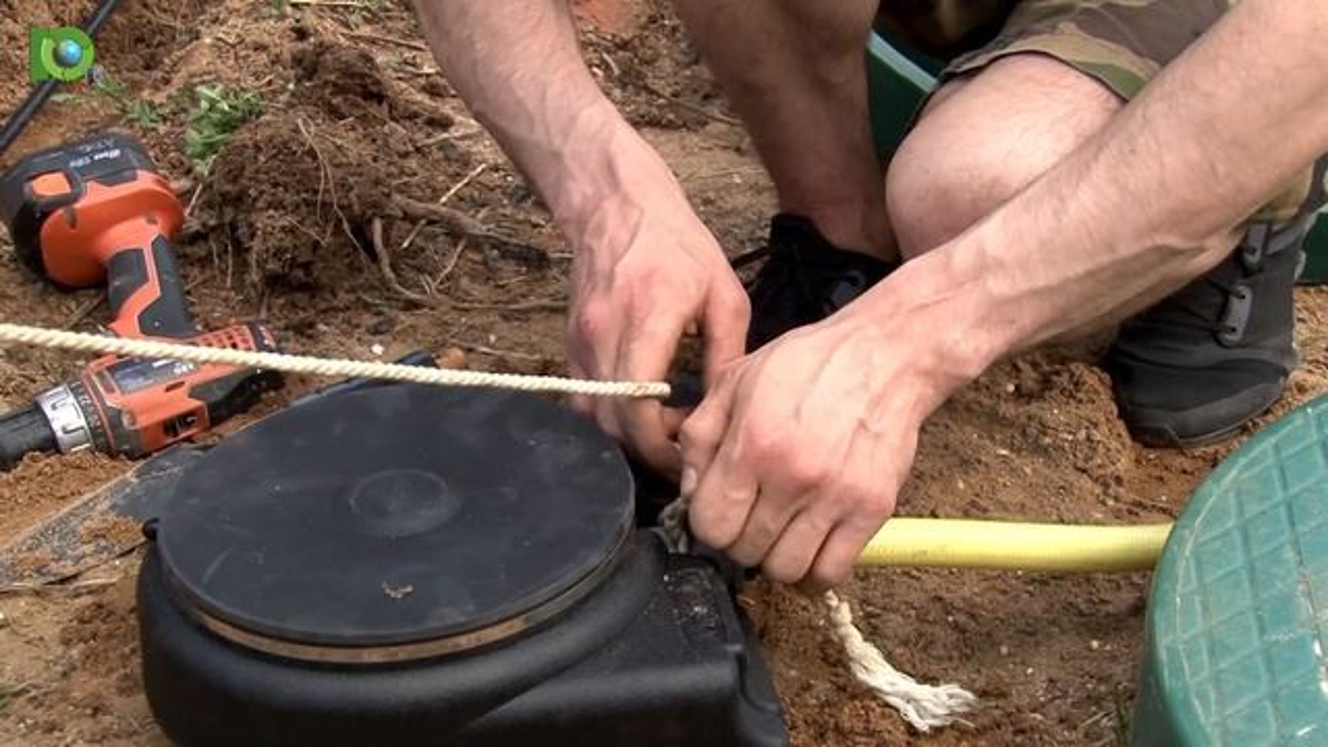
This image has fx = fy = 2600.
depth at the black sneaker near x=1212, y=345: 1.6 m
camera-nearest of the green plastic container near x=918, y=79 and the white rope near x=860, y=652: the white rope
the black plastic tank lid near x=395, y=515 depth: 1.2 m
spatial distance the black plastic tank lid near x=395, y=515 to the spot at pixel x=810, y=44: 0.5 m
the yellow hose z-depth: 1.3 m
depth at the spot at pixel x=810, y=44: 1.6 m
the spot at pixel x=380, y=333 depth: 1.7 m
